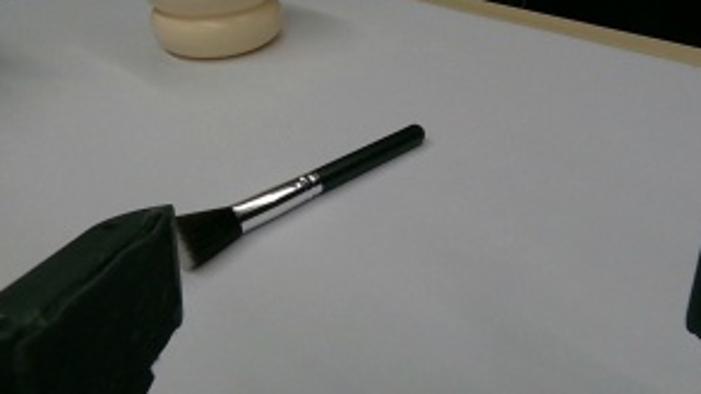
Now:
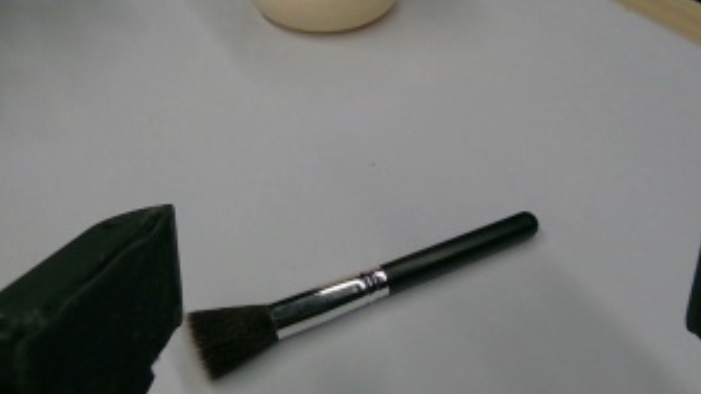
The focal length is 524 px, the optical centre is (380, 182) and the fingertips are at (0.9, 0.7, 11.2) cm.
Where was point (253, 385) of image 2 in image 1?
[227, 269]
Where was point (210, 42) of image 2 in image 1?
[125, 76]
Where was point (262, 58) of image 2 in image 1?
[174, 80]
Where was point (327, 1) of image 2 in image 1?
[222, 29]
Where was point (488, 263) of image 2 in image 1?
[393, 164]
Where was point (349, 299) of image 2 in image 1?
[292, 195]
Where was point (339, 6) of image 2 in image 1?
[233, 32]
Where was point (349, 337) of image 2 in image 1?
[298, 227]
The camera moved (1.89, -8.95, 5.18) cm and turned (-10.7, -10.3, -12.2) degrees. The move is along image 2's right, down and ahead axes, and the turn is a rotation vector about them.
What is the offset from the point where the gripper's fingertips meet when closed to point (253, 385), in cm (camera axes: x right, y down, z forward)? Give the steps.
Match in image 1: (227, 269)
Lens distortion: small
With the camera's turn undone = (227, 269) rotated by (10.7, 10.3, 12.2) degrees = (322, 147)
Disparity in y = 147 - 385 = -238 px
Pixels from centre = 147 - 182 = -35 px
Depth = (focal length * move down - pixels from centre * move ahead) / disparity = (524 * (-8.95) - (-35) * 5.18) / (-238) = (-4689.8 - (-181.3)) / (-238) = -4508.5 / (-238) = 18.9 cm
Right of the camera = (x - centre x) * depth / focal length = (253 - 380) * 18.9 / 524 = -4.6 cm
Down from the camera = (y - centre y) * depth / focal length = (385 - 182) * 18.9 / 524 = 7.3 cm
From the fingertips = (right, down, depth) - fingertips = (-4.6, 7.3, 18.9) - (0.9, 0.7, 11.2) = (-5.5, 6.6, 7.7) cm
Between the fingers? no
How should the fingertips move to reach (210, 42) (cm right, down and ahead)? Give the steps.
Match in image 1: (125, 76)
Lens distortion: small
With the camera's turn undone = (125, 76) rotated by (10.7, 10.3, 12.2) degrees = (258, -63)
Disparity in y = -63 - 42 = -105 px
Pixels from centre = -63 - 182 = -245 px
Depth = (focal length * move down - pixels from centre * move ahead) / disparity = (524 * (-8.95) - (-245) * 5.18) / (-105) = (-4689.8 - (-1269.1)) / (-105) = -3420.7 / (-105) = 32.6 cm
Right of the camera ~ -10.7 cm
Down from the camera ~ -8.8 cm
From the fingertips = (right, down, depth) - fingertips = (-10.7, -8.8, 32.6) - (0.9, 0.7, 11.2) = (-11.6, -9.5, 21.4) cm
Between the fingers? no
